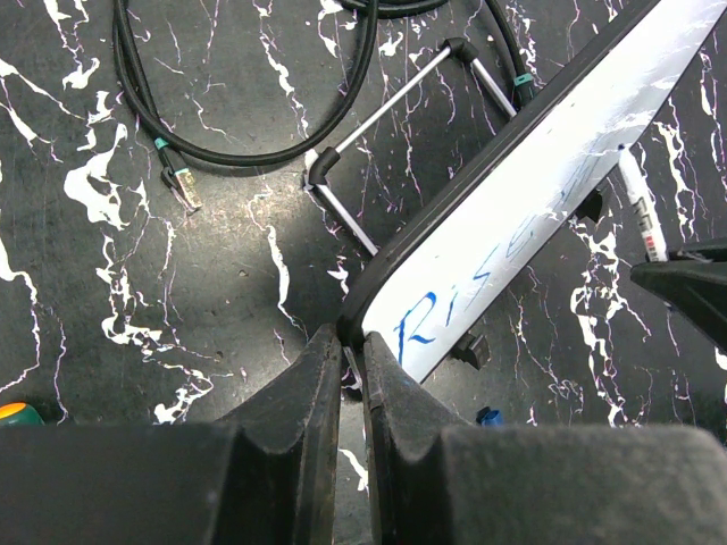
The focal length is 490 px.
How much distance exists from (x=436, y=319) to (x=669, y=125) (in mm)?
346

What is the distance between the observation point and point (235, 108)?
0.293 metres

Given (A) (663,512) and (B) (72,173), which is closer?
(A) (663,512)

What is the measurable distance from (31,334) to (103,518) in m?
0.278

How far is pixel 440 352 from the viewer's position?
27.9 centimetres

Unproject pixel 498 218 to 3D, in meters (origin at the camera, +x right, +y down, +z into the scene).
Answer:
(0.048, -0.019, 0.174)

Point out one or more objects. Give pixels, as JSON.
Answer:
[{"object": "wire stand", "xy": [411, 86]}, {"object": "whiteboard", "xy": [567, 149]}]

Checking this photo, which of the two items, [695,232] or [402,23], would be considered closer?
[402,23]

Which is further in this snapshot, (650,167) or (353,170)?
(650,167)

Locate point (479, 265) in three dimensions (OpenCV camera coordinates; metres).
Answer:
(0.049, -0.003, 0.206)

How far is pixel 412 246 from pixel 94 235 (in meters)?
0.215

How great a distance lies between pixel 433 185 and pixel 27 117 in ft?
0.796

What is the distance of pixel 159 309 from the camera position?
10.96 inches

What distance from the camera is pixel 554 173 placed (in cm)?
19.6

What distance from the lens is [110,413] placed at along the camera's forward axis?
269mm

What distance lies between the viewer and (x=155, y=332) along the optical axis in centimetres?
27.8

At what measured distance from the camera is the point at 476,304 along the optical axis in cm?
26.9

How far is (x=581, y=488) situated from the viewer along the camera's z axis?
31 mm
